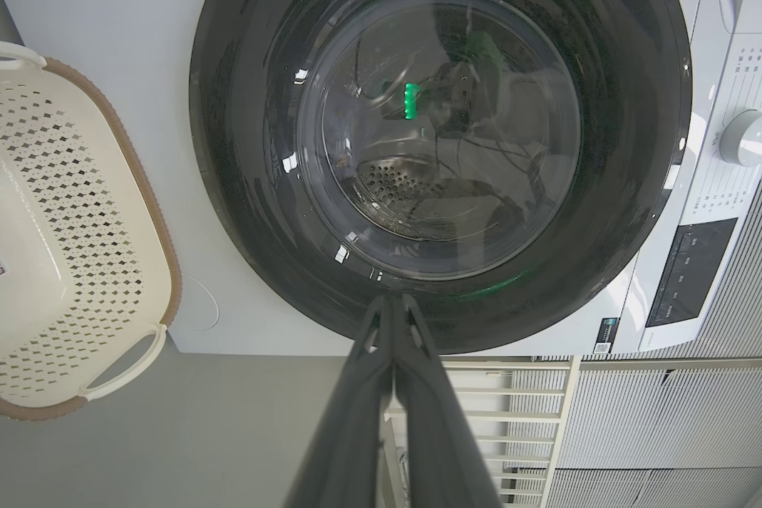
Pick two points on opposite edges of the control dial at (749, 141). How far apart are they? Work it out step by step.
True size: about 5.0 cm
Endpoints: (743, 165), (758, 111)
Size in pixels = sqrt((758 - 743)^2 + (165 - 111)^2) = 56 px
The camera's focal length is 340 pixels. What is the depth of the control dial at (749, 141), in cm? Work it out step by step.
Depth = focal length * true size / size in pixels = 340 * 5.0 / 56 = 30.4 cm
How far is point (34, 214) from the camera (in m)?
0.360
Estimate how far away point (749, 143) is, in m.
0.309
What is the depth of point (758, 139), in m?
0.307
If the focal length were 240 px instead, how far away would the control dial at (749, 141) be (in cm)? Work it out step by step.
Depth = focal length * true size / size in pixels = 240 * 5.0 / 56 = 21.4 cm
